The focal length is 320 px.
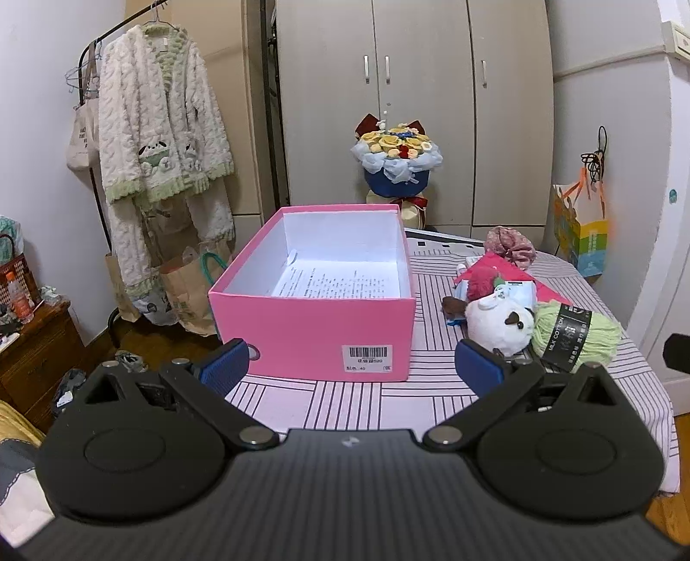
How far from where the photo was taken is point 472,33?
2.910 feet

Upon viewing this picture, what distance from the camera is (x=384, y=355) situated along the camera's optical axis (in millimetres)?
315

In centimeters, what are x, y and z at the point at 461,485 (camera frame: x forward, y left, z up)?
(4.4, -2.0, -3.8)

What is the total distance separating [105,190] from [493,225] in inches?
55.60

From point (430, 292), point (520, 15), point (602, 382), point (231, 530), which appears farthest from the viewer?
point (520, 15)

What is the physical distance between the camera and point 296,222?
568mm

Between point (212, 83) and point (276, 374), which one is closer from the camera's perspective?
point (276, 374)

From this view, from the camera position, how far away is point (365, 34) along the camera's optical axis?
3.055 feet

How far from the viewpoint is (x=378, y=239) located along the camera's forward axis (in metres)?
0.56

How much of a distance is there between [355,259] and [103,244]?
1.44 m

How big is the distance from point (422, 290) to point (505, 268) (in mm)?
142

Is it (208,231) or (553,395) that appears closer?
(553,395)

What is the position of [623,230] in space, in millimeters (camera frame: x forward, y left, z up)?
(647, -769, 100)

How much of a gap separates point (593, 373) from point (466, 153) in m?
1.18

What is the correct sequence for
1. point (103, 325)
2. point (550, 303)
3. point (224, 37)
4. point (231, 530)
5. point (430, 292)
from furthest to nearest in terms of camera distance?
point (103, 325) > point (224, 37) > point (430, 292) > point (550, 303) > point (231, 530)

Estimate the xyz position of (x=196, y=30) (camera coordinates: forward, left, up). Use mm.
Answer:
(1013, 665, 1035)

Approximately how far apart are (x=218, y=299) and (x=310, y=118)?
3.165ft

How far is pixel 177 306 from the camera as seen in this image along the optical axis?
1.17 metres

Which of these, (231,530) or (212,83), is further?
(212,83)

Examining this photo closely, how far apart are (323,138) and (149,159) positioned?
0.62 metres

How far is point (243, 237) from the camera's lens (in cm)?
144.0

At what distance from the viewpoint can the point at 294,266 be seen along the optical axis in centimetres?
58.2

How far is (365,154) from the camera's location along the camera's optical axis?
2.912 feet
